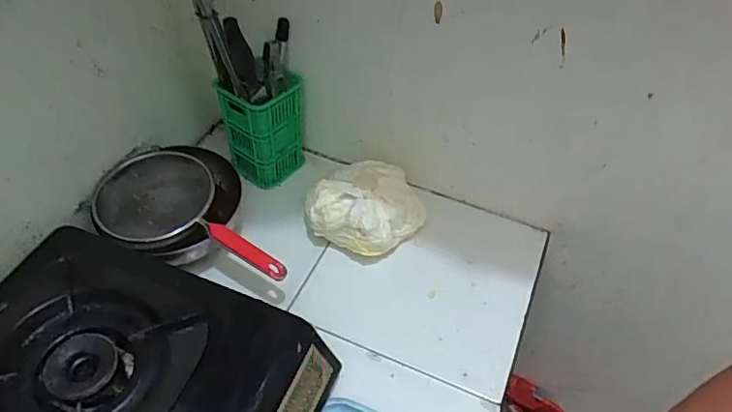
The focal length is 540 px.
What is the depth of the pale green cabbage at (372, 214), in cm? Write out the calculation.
Opposite edges: (305, 210), (426, 210)
Physical size: about 18.1 cm
Apparent size = 426 - 305 = 121 px
Depth = focal length * physical size / apparent size = 540 * 18.1 / 121 = 80.8 cm
